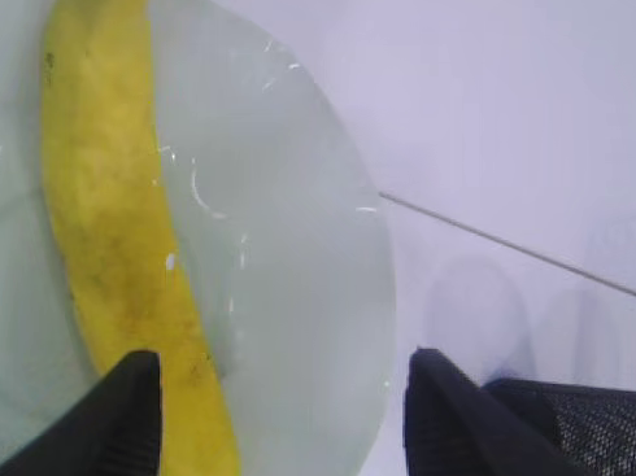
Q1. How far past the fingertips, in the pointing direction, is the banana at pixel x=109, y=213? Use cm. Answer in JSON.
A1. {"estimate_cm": 8.8}

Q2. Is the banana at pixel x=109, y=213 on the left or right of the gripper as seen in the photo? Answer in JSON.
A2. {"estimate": "left"}

